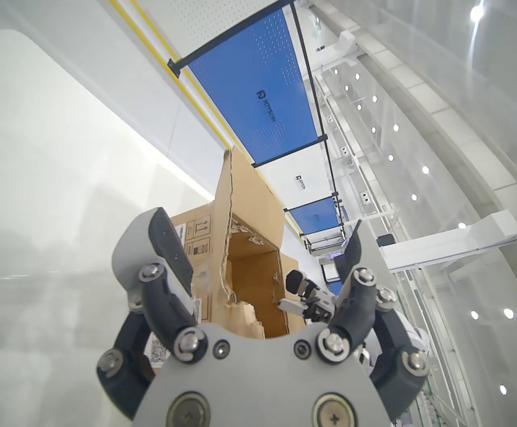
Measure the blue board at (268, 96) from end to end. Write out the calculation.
Actual span ≈ 135.6 cm
Endpoints: (234, 36), (298, 147)
Span in the image = √((298 − 234)² + (147 − 36)²) = 128 px
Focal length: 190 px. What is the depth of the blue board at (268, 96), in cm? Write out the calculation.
Distance = focal length × actual span / span in the image = 190 × 135.6 / 128 = 201.3 cm
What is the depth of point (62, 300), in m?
0.223
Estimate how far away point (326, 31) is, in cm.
723.1
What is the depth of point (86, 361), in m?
0.225
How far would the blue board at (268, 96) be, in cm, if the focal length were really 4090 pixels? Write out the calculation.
Distance = focal length × actual span / span in the image = 4090 × 135.6 / 128 = 4332.8 cm
